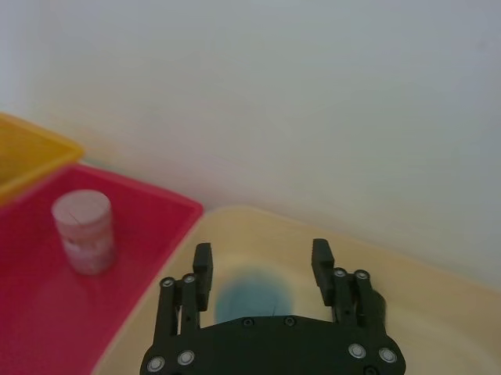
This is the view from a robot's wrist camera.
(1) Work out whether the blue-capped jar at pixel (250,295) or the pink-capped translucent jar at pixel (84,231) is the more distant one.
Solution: The blue-capped jar is deeper.
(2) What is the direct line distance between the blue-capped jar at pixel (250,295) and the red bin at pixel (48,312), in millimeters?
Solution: Close to 197mm.
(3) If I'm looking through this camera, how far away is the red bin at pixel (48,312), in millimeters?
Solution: Maybe 286mm.
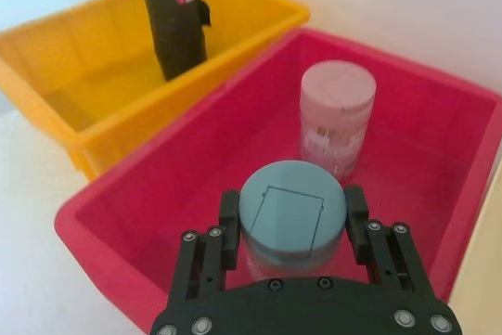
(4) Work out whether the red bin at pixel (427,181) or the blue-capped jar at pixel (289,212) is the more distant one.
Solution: The red bin is deeper.
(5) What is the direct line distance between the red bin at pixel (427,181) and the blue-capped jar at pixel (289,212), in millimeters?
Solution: Close to 155mm.
